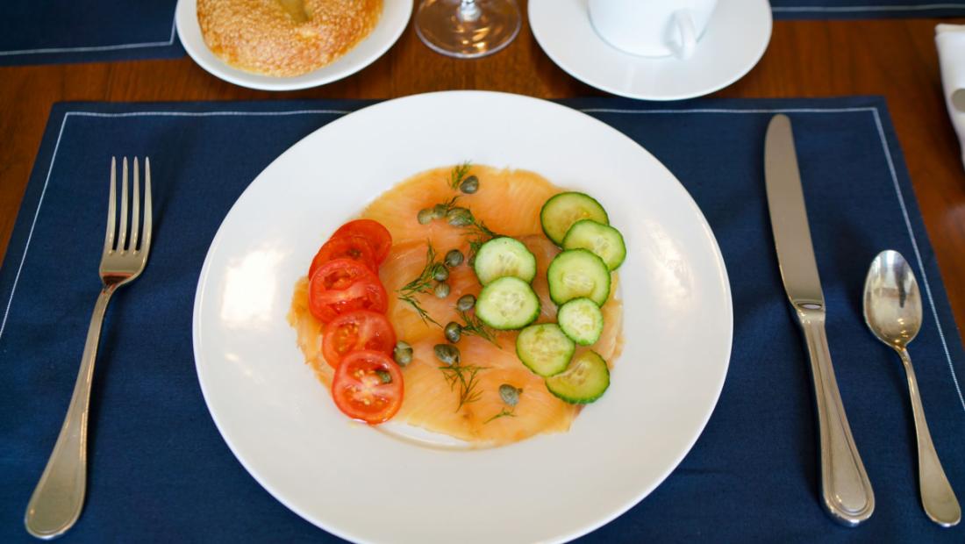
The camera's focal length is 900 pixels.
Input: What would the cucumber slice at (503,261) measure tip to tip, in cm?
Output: 3.2cm
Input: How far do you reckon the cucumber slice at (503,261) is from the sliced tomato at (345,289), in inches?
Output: 3.3in
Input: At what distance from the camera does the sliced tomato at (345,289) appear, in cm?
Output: 45.5cm
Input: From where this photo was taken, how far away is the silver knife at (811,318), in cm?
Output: 48.3cm
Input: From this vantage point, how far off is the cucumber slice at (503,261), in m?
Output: 0.471m
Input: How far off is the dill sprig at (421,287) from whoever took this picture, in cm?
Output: 47.9cm
